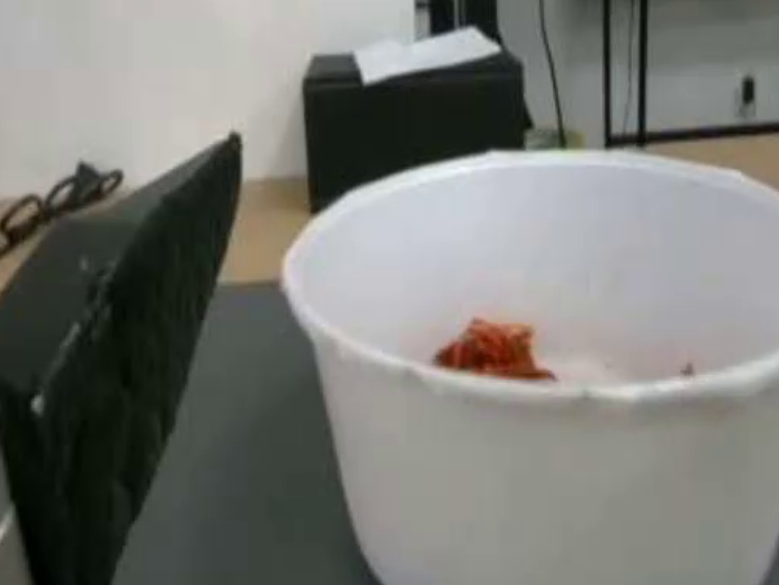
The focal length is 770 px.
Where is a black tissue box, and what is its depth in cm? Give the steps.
Pixel: (397, 124)
Edges: (306, 133), (525, 120)
Size in the image = √((525 - 306)² + (133 - 120)²) = 219 px
True size ≈ 19.2 cm
Distance from the camera = focal length · true size / size in the image = 770 · 19.2 / 219 = 67.5 cm
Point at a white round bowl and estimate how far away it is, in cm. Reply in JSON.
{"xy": [580, 521], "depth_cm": 23.4}
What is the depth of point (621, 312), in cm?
39.8
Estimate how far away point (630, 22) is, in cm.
297.9
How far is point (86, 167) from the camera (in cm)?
73.1
